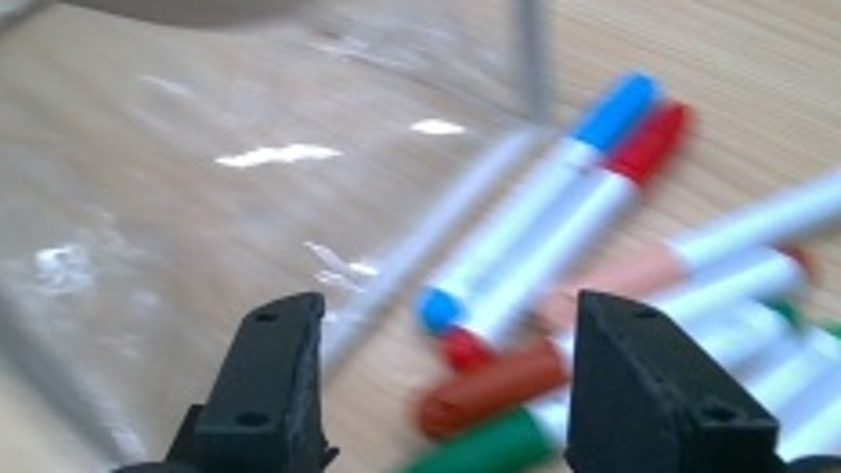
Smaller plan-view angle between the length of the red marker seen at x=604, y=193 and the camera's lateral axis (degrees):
49 degrees
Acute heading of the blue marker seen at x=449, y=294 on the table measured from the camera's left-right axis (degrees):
51 degrees
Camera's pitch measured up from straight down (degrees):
39 degrees
